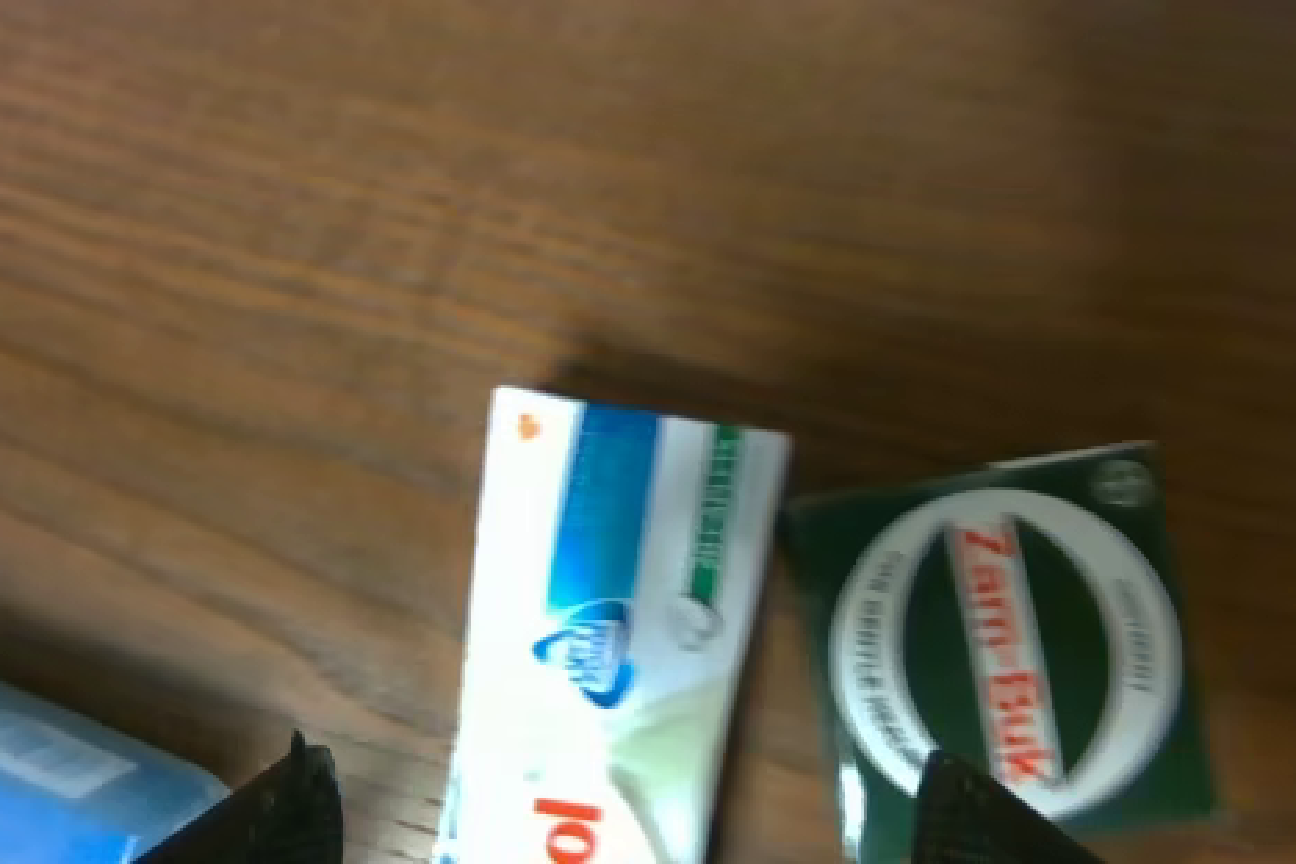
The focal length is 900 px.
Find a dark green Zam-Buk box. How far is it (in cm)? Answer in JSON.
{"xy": [987, 580], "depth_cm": 15.0}
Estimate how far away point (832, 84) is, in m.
0.18
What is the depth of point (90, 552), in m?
0.19
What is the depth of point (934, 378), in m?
0.18
